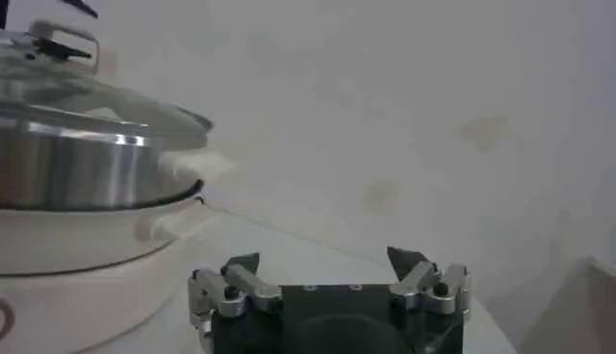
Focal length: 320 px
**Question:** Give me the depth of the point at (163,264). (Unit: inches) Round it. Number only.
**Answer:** 13

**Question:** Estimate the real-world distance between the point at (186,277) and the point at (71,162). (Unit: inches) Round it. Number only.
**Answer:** 10

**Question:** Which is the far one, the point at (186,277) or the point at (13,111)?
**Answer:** point at (186,277)

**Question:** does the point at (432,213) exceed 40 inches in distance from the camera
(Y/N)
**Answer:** N

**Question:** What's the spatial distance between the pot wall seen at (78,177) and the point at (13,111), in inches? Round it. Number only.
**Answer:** 2

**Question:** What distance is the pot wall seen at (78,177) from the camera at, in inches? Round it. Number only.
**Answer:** 9

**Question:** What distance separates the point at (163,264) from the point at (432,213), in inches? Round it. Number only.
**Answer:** 20

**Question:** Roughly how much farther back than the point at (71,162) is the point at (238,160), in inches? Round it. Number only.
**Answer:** 18

